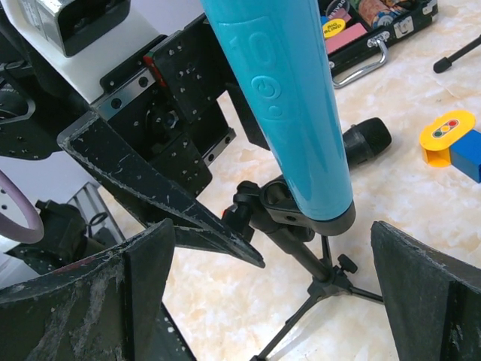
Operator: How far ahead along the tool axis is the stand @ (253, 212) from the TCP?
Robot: Around 4.0 centimeters.
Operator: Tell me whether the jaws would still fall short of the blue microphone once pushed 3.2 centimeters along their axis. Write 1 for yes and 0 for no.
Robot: 0
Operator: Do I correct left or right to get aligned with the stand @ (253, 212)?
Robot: Left.
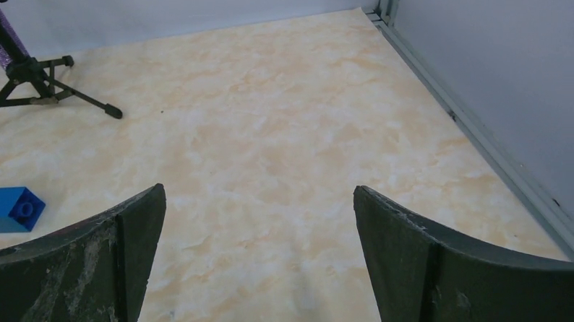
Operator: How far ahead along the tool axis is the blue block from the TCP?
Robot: Around 5.6 centimeters.
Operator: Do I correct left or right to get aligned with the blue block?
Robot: Left.
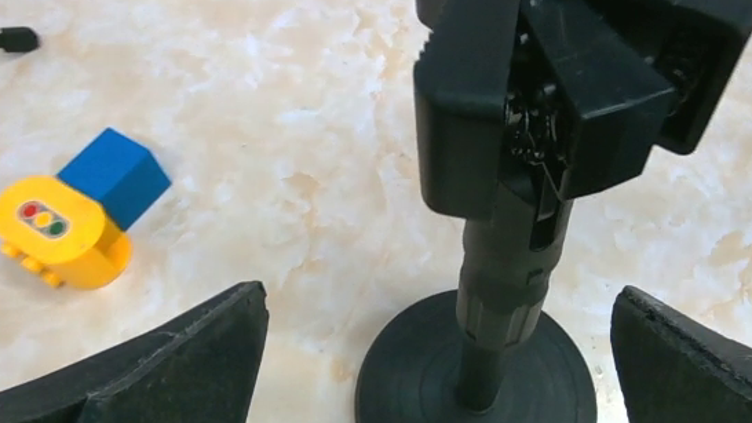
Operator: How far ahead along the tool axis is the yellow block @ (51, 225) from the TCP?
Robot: Around 10.6 centimeters.
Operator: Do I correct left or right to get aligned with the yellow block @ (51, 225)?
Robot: Left.
